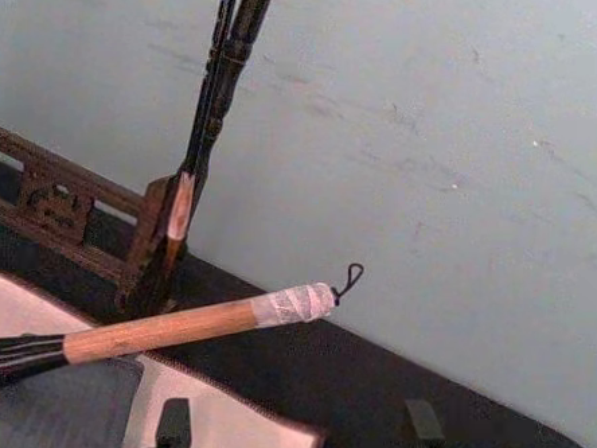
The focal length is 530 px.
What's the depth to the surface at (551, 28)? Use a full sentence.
The distance between the lens and the surface at (551, 28) is 14.7 inches.
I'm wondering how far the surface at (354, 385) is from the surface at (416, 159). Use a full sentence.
The surface at (416, 159) and the surface at (354, 385) are 7.1 inches apart.
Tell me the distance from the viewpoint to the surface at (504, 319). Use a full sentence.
The camera sees the surface at (504, 319) at a depth of 17.5 inches.
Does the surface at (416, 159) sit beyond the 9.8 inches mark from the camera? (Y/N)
Y
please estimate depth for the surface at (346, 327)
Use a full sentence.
The surface at (346, 327) appears at a camera distance of 18.8 inches.
